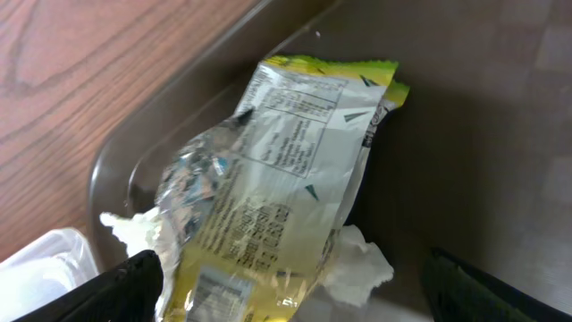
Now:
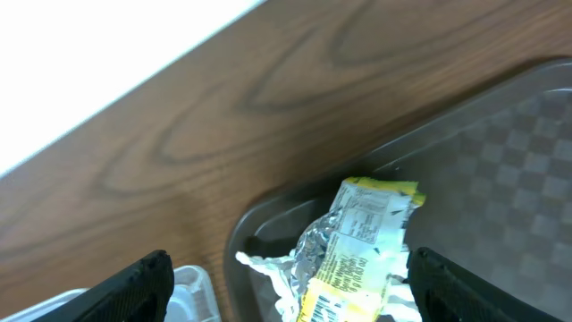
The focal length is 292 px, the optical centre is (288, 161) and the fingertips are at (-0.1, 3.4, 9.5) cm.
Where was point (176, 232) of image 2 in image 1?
[50, 185]
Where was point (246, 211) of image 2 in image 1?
[106, 142]
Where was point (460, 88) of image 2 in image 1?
out of view
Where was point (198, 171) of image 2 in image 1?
[60, 97]
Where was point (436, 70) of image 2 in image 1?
out of view
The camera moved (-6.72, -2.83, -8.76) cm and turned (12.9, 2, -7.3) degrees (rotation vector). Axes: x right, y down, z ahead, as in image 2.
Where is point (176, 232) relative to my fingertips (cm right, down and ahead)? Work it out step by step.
Same point in image 1: (50, 185)
Lens distortion: small
Without the rotation = (50, 185) rotated by (-12.9, -2, 7.3) degrees = (19, 221)
Parallax in x = 19 - 176 = -157 px
Pixels from centre = 19 - 288 = -269 px
Depth = (focal length * move right - pixels from centre * move ahead) / parallax = (292 * (-6.72) - (-269) * (-8.76)) / (-157) = (-1962.24 - 2356.44) / (-157) = -4318.68 / (-157) = 27.5 cm
Right of the camera = (x - centre x) * depth / focal length = (176 - 288) * 27.5 / 292 = -10.5 cm
Down from the camera = (y - centre y) * depth / focal length = (232 - 161) * 27.5 / 292 = 6.7 cm
Offset = (right, down, depth) - fingertips = (-10.5, 6.7, 27.5) - (-0.1, 3.4, 9.5) = (-10.4, 3.3, 18.0) cm
Between the fingers? no
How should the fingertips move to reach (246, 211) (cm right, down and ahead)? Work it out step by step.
Same point in image 1: (106, 142)
Lens distortion: small
Without the rotation = (106, 142) rotated by (-12.9, -2, 7.3) degrees = (91, 184)
Parallax in x = 91 - 246 = -155 px
Pixels from centre = 91 - 288 = -197 px
Depth = (focal length * move right - pixels from centre * move ahead) / parallax = (292 * (-6.72) - (-197) * (-8.76)) / (-155) = (-1962.24 - 1725.72) / (-155) = -3687.96 / (-155) = 23.8 cm
Right of the camera = (x - centre x) * depth / focal length = (246 - 288) * 23.8 / 292 = -3.4 cm
Down from the camera = (y - centre y) * depth / focal length = (211 - 161) * 23.8 / 292 = 4.1 cm
Offset = (right, down, depth) - fingertips = (-3.4, 4.1, 23.8) - (-0.1, 3.4, 9.5) = (-3.3, 0.7, 14.3) cm
Between the fingers? no
